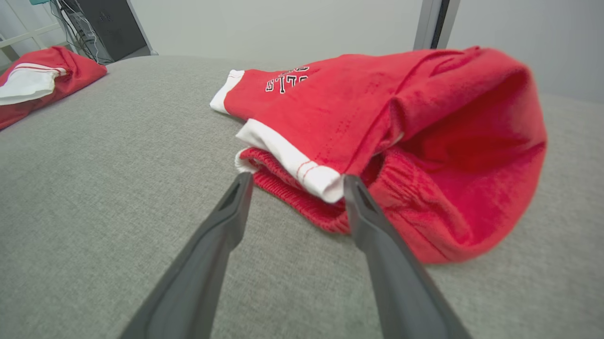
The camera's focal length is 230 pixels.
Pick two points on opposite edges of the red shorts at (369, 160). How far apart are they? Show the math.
Actual span: about 16.2 cm
Endpoints: (237, 169), (546, 149)
Span in pixels = sqrt((546 - 237)^2 + (169 - 149)^2) = 310 px
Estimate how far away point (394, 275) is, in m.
0.063
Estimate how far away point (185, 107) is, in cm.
24.8
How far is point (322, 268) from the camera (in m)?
0.112
